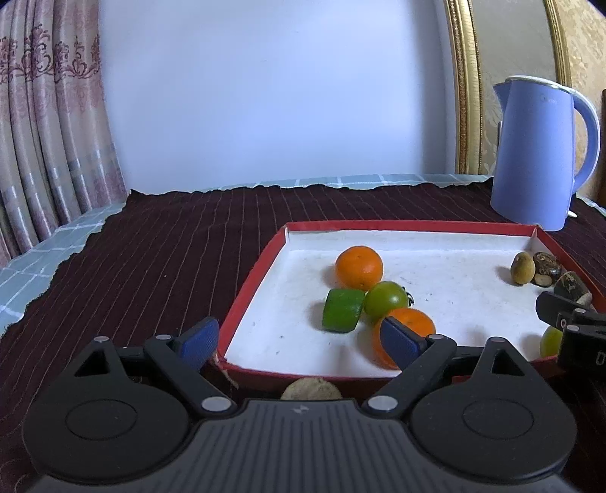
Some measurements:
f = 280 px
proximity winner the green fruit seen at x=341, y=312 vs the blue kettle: The green fruit
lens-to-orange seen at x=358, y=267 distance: 23.9 cm
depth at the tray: 26.7 cm
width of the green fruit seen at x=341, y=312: 2.8 cm
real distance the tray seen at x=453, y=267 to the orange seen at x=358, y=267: 11.4 cm
